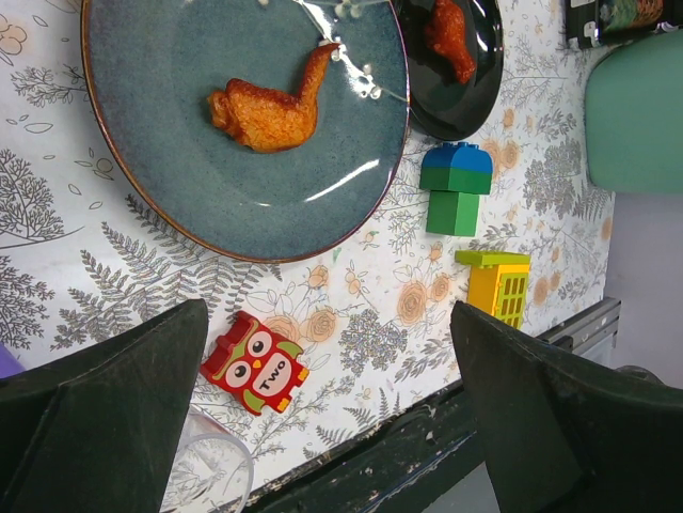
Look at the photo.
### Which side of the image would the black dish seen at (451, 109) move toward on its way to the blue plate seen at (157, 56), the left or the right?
left

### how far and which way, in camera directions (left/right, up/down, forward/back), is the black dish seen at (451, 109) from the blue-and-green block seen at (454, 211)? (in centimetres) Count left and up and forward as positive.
(0.0, 9.0, 0.4)

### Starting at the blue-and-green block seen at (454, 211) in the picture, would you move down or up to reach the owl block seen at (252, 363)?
down

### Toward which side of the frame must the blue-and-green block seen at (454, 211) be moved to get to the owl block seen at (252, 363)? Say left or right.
left

